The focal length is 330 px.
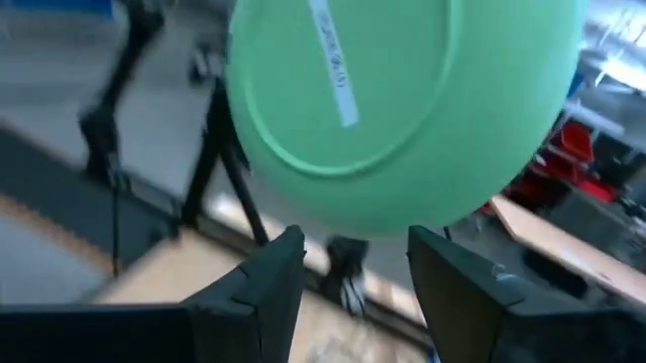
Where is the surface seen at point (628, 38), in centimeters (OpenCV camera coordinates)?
(320.1, -151.6, 342.2)

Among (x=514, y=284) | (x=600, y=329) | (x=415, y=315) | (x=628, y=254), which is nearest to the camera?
(x=600, y=329)

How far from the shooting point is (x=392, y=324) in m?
0.755

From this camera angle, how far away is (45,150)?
1.746 m

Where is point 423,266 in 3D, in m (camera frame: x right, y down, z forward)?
(0.028, 0.024, 0.092)

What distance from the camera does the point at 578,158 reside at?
3.683 metres

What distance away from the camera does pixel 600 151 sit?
12.275 feet

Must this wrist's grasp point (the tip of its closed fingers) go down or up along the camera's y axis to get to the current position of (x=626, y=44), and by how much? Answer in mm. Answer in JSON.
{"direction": "up", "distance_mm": 1483}

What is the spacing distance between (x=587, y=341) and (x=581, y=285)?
119.38 inches

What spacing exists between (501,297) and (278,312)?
0.046 m

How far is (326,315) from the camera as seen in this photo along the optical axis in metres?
0.711

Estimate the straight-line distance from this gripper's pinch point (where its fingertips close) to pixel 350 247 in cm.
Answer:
61.6

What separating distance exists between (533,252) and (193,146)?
9.084 ft

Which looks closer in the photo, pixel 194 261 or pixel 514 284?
pixel 514 284

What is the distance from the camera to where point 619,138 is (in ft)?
12.241

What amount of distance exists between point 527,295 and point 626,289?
2664 millimetres

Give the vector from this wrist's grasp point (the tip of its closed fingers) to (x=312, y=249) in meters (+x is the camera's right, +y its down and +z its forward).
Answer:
(-0.045, 0.163, 0.767)

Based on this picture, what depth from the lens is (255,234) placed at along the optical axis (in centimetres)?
71.7

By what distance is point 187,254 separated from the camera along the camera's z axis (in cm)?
68.0

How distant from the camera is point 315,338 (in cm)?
64.4

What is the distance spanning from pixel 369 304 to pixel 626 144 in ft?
14.752

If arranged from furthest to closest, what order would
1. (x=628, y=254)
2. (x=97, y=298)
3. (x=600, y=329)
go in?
1. (x=628, y=254)
2. (x=97, y=298)
3. (x=600, y=329)

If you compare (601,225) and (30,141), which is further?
(601,225)

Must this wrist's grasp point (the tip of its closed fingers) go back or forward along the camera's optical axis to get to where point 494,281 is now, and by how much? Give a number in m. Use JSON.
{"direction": "back", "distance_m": 0.041}

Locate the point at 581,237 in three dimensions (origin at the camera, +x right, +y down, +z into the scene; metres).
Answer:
(2.129, 0.460, 2.678)

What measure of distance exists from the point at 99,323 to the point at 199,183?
0.699 m

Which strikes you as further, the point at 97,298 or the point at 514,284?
the point at 97,298
